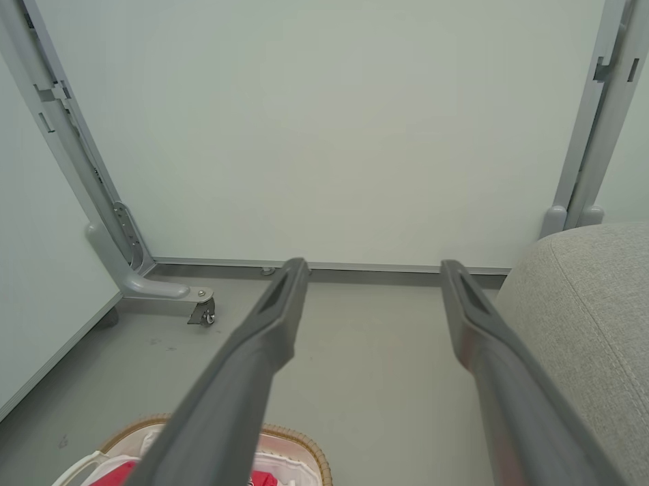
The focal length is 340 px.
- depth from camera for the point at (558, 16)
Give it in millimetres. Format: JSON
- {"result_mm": 455}
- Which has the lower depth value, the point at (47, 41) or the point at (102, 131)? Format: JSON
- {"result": "point at (47, 41)"}
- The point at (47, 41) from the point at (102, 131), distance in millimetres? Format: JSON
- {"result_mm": 175}
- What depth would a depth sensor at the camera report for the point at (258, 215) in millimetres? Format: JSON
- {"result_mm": 773}
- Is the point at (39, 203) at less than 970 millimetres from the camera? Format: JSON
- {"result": true}
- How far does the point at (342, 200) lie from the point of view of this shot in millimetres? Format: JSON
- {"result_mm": 706}
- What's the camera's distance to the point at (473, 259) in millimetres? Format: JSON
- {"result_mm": 711}
